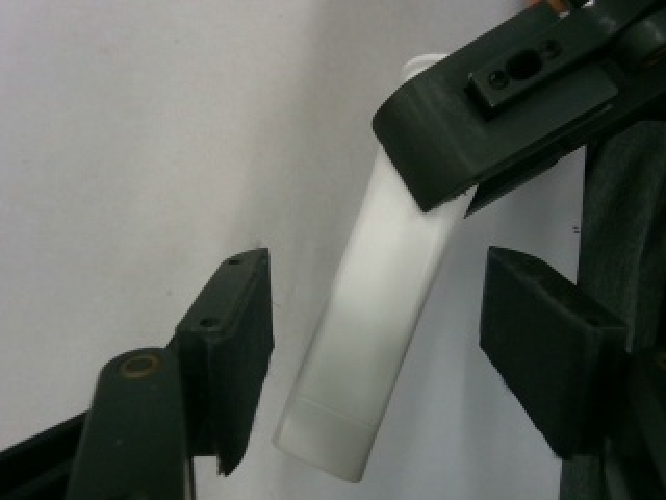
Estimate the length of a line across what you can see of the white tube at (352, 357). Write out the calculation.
Physical size ≈ 5.5 cm
Opposite edges: (311, 463), (414, 202)
Apparent size = √((414 - 311)² + (463 - 202)²) = 281 px
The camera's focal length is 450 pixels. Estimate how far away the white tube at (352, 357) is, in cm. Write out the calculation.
Depth = focal length × physical size / apparent size = 450 × 5.5 / 281 = 8.8 cm
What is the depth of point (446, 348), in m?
0.158
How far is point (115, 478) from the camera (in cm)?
4.7
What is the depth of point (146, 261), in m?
0.153
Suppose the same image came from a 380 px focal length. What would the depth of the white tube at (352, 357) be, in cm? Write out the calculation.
Depth = focal length × physical size / apparent size = 380 × 5.5 / 281 = 7.4 cm
